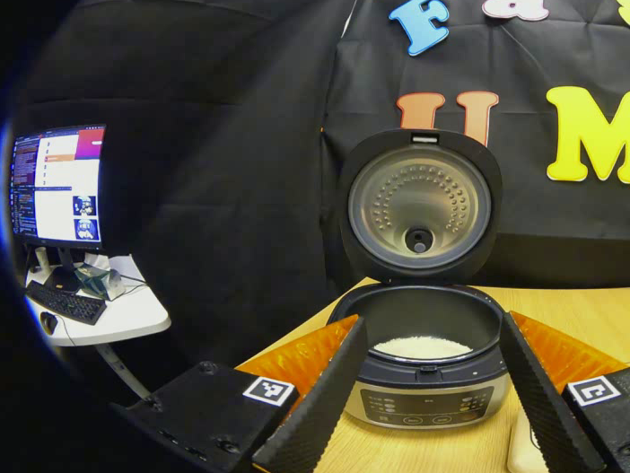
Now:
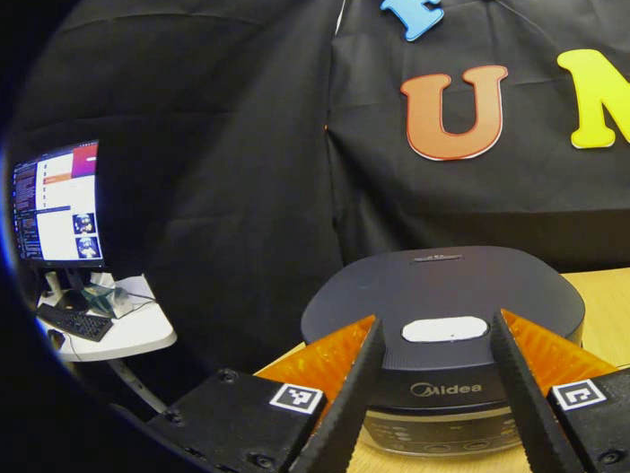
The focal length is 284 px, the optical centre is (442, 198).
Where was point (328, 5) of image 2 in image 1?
[339, 8]
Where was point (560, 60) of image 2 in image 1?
[549, 95]
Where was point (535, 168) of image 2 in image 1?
[509, 192]
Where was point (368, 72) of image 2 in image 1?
[368, 81]
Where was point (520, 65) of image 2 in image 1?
[512, 95]
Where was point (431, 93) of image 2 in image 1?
[424, 111]
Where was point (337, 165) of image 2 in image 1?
[327, 167]
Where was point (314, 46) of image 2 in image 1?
[320, 48]
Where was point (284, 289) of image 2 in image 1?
[265, 279]
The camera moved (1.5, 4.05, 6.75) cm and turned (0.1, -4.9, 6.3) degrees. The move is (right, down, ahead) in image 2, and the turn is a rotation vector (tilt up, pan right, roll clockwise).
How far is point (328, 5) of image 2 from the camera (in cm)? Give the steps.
Match in image 1: (339, 8)
Lens distortion: too large to triangulate
Depth by eye ~ 79.0 cm
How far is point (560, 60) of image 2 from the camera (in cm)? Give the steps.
Match in image 1: (549, 95)
Lens distortion: too large to triangulate
Depth by eye ~ 57.1 cm
